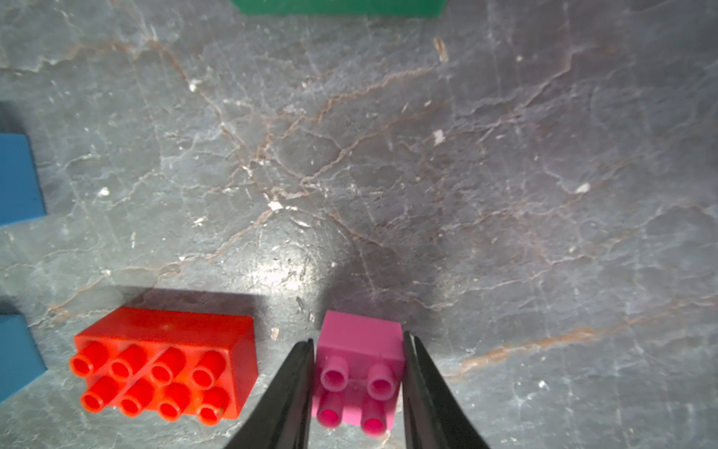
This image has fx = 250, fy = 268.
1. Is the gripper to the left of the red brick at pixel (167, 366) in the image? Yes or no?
no
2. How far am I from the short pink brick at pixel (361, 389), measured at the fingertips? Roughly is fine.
10 mm
